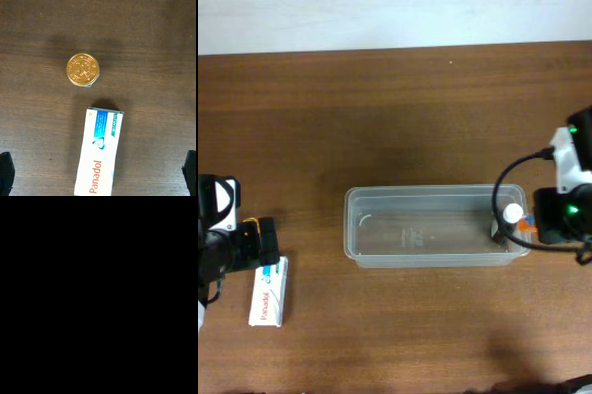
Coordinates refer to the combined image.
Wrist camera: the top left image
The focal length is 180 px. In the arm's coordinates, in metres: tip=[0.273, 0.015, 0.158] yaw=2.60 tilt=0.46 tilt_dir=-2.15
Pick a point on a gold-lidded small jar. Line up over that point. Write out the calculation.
Gold-lidded small jar: pixel (82, 69)
Going straight down, the gripper lands at: (98, 125)
Offset right in the picture ~ -0.020 m
Offset up in the picture ~ 0.070 m
Picture right, in the arm's axes = (cos(yaw), sin(yaw)) = (cos(2.60), sin(2.60)) = (-0.857, 0.516)
Picture up, in the arm's axes = (-sin(yaw), cos(yaw)) = (-0.516, -0.857)
Move = offset right * picture right + offset up * picture up = -0.020 * (-0.857, 0.516) + 0.070 * (-0.516, -0.857) = (-0.019, -0.070) m
New position = tip + move = (0.273, 0.015) + (-0.019, -0.070) = (0.254, -0.055) m
Distance to move = sqrt((-0.019)**2 + (-0.070)**2) = 0.073 m
Lined up to begin with (within 0.02 m)? 0.073 >= 0.02, so no
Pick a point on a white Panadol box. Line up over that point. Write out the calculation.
White Panadol box: pixel (100, 152)
Going straight down, the gripper lands at: (98, 125)
Offset right in the picture ~ 0.003 m
Offset up in the picture ~ -0.036 m
Picture right, in the arm's axes = (cos(yaw), sin(yaw)) = (cos(2.60), sin(2.60)) = (-0.857, 0.516)
Picture up, in the arm's axes = (-sin(yaw), cos(yaw)) = (-0.516, -0.857)
Move = offset right * picture right + offset up * picture up = 0.003 * (-0.857, 0.516) + (-0.036) * (-0.516, -0.857) = (0.016, 0.032) m
New position = tip + move = (0.273, 0.015) + (0.016, 0.032) = (0.289, 0.047) m
Distance to move = sqrt(0.016**2 + 0.032**2) = 0.036 m
Lined up to begin with (within 0.02 m)? 0.036 >= 0.02, so no
